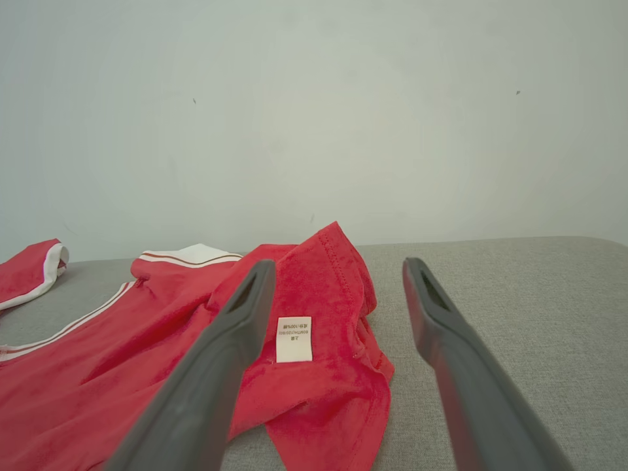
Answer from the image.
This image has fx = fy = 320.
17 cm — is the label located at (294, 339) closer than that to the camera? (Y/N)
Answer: N
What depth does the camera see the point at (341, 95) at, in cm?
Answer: 56.6
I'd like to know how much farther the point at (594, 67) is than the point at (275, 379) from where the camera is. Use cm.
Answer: 25.3
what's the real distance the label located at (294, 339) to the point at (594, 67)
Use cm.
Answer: 61.5
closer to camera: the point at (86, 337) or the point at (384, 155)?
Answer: point at (86, 337)
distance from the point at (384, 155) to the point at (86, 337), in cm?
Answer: 50.2
